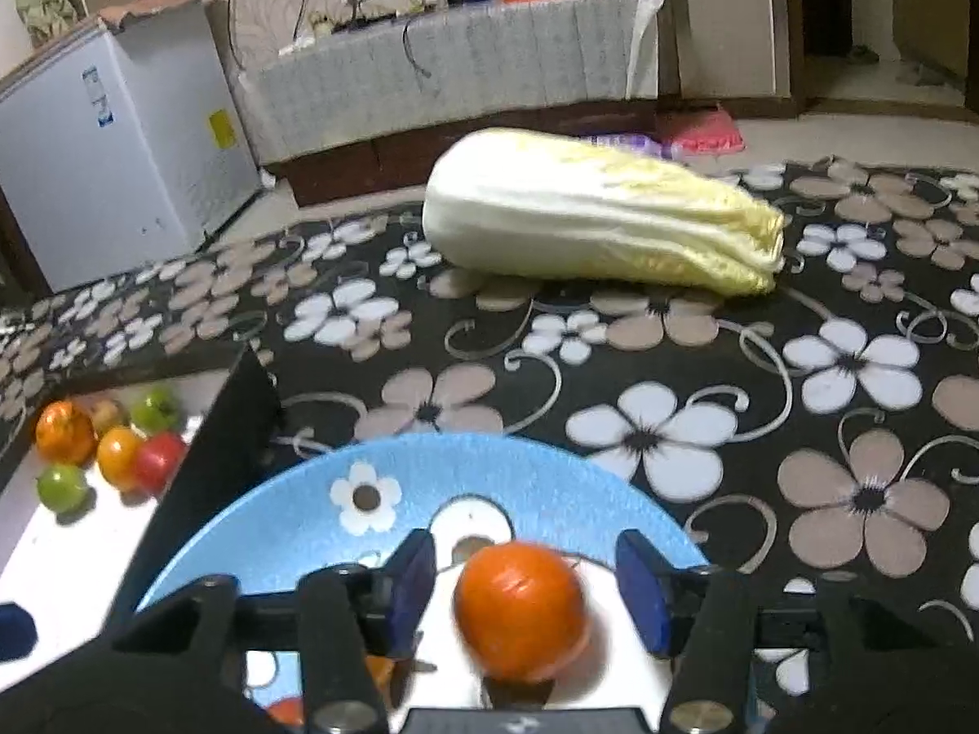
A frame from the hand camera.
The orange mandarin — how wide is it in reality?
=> 1.2 inches
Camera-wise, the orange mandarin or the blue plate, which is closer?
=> The orange mandarin
